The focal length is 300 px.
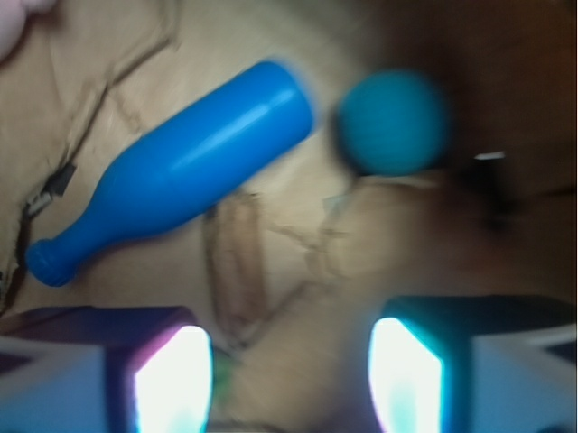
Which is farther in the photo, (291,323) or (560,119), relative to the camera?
(291,323)

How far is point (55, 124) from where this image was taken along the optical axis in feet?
0.353

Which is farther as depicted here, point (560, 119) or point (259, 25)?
point (259, 25)

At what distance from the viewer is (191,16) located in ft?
0.386

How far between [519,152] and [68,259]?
0.158 meters

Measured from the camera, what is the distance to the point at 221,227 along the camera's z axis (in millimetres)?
129

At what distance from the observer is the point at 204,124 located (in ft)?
0.317

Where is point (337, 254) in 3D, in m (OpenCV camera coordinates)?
(0.030, 0.017, 0.145)

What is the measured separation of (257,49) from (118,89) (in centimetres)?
6.0

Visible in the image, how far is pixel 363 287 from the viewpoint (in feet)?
0.488

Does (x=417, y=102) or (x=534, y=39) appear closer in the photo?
(x=534, y=39)

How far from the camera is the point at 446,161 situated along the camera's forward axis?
0.143 metres

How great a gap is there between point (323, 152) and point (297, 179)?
18 millimetres

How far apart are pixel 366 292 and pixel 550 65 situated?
115 mm

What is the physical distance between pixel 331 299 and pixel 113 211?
0.104 m

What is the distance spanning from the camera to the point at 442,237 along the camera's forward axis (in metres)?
0.150

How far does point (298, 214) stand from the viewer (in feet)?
0.458

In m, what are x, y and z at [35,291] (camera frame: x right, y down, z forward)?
(-0.095, 0.028, 0.111)

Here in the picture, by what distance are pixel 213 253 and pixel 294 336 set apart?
0.184 feet

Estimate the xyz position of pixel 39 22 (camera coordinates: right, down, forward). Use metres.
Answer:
(-0.091, -0.077, 0.102)

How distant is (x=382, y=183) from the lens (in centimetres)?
14.6
